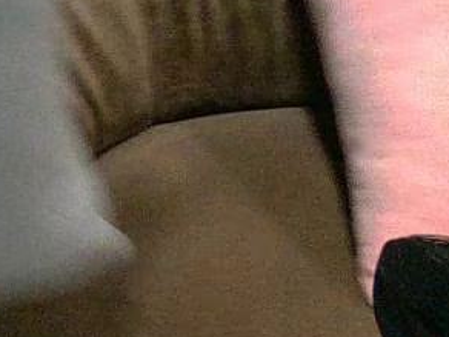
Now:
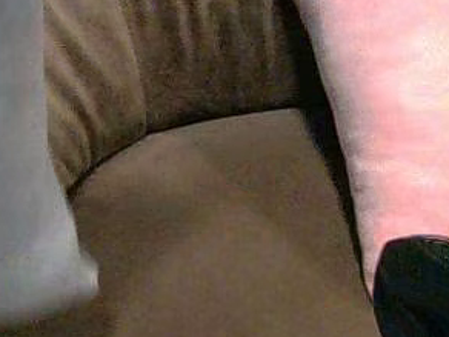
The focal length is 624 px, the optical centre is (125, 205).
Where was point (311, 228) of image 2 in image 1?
[311, 223]
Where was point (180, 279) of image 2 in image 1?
[180, 267]
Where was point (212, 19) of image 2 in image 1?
[224, 13]
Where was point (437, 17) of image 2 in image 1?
[445, 19]
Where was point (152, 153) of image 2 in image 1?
[158, 143]
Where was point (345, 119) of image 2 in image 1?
[348, 116]
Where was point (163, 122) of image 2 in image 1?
[170, 113]
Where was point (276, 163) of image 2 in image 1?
[279, 158]
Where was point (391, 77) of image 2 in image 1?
[396, 77]
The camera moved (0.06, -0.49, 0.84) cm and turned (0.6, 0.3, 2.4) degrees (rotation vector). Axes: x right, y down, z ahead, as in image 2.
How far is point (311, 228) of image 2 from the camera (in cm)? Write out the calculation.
In image 1: (311, 223)
Lens distortion: small
Without the rotation = (311, 223) rotated by (-0.6, -0.3, -2.4) degrees = (308, 222)
Disparity in y = 222 − 228 = -6 px, too small to triangulate
Estimated depth ≈ 50.4 cm
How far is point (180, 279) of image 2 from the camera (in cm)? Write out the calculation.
In image 1: (180, 267)
Lens distortion: small
Without the rotation = (180, 267) rotated by (-0.6, -0.3, -2.4) degrees = (179, 271)
Disparity in y = 271 − 279 = -8 px, too small to triangulate
Estimated depth ≈ 48.8 cm
